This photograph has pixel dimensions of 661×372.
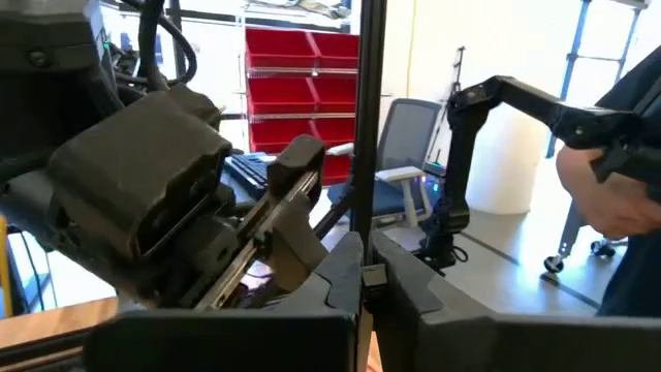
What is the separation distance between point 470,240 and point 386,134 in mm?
1326

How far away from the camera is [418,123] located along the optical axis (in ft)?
7.428

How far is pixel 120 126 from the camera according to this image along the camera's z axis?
12.7cm

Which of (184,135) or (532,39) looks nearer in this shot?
(184,135)

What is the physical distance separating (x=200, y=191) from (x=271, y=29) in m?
3.565

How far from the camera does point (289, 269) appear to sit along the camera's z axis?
0.183 m

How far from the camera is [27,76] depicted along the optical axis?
131mm

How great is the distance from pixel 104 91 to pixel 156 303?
10.0 centimetres

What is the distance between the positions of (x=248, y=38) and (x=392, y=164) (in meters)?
2.089

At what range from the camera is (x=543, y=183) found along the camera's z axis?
3.773m

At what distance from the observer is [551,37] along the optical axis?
328.6cm

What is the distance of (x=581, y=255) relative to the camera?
276.6cm

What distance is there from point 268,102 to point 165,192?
138.63 inches

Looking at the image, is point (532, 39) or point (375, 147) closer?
point (375, 147)

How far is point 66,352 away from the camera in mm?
535

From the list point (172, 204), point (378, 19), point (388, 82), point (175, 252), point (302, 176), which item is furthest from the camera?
point (388, 82)

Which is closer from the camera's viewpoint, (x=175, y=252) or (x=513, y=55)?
(x=175, y=252)

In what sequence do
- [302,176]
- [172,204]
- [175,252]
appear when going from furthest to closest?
[302,176], [175,252], [172,204]

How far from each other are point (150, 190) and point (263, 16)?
141.74 inches

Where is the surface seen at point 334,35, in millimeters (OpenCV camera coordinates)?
(8, -1603, 3470)

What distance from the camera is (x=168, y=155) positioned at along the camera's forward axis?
128 mm

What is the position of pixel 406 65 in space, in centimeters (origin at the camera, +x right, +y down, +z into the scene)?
(70.7, -120.0, 322.7)

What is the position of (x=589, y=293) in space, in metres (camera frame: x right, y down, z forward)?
(1.754, 0.715, 2.266)
